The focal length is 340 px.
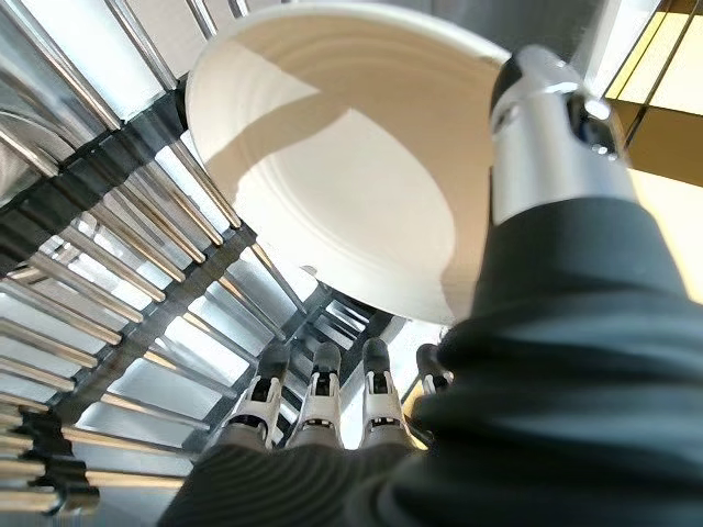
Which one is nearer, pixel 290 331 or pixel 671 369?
pixel 671 369

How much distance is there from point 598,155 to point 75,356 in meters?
0.240

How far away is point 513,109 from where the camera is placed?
0.266 feet

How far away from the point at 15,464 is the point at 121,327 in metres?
0.072

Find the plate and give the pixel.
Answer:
(328,165)

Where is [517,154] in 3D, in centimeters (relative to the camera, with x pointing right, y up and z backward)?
(3.7, 2.5, -7.4)

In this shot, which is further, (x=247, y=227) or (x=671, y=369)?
(x=247, y=227)

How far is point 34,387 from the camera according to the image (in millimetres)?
177

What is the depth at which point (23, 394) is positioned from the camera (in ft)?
0.573

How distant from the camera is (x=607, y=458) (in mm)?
41

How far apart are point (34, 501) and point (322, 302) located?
0.205 m

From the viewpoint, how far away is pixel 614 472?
40 mm

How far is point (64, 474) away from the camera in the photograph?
15.9cm

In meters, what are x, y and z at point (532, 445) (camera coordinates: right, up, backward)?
(0.024, -0.023, -0.045)

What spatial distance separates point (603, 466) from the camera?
4.1 cm

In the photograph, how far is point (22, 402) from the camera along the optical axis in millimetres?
174

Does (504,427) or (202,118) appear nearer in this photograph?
(504,427)
